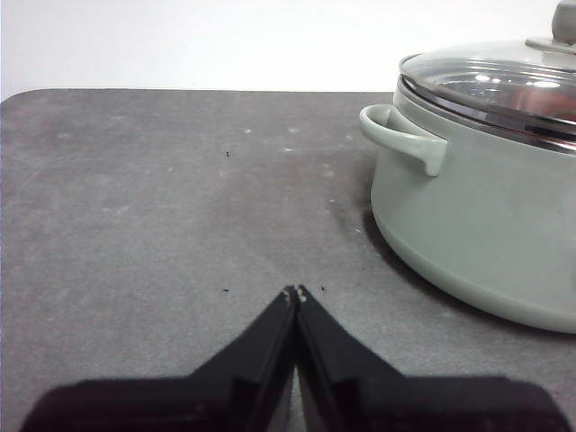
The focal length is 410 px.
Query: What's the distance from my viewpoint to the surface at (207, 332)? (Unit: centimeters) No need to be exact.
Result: 27 centimetres
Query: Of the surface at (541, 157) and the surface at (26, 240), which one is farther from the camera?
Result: the surface at (26, 240)
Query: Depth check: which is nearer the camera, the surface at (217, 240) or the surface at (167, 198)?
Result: the surface at (217, 240)
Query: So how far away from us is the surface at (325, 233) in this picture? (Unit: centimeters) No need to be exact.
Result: 37 centimetres
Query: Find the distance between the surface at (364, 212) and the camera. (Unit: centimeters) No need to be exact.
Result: 41 centimetres
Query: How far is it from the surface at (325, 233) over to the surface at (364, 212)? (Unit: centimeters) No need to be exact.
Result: 6 centimetres
